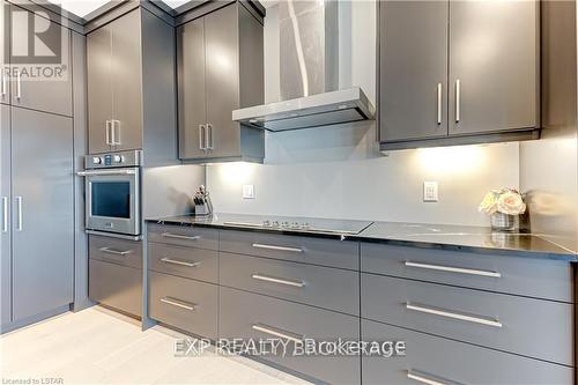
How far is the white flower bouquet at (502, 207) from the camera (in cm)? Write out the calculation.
Opposite edges: (478, 209), (526, 209)
Actual span: about 25.9 cm
Apparent span = 526 - 478 = 48 px
Focal length: about 280 px
Distance from the camera = focal length * actual span / apparent span = 280 * 25.9 / 48 = 151.1 cm
